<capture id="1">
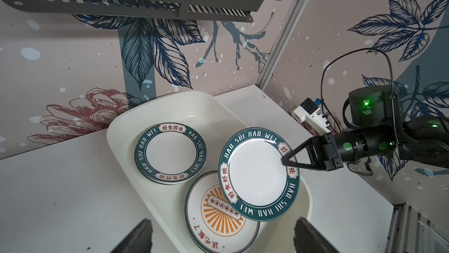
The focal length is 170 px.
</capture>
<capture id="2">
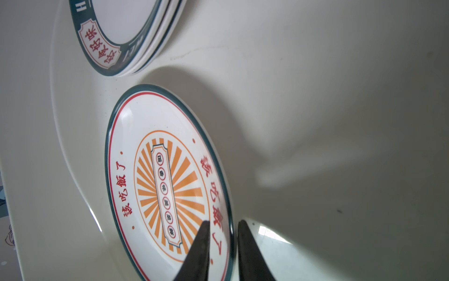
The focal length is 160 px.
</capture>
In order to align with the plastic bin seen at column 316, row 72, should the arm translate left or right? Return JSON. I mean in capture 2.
{"answer": "right"}

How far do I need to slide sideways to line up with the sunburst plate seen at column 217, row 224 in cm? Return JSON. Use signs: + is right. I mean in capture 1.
{"right_cm": -0.8}

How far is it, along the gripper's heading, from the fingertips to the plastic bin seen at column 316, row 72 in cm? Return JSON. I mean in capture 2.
{"answer_cm": 1.1}

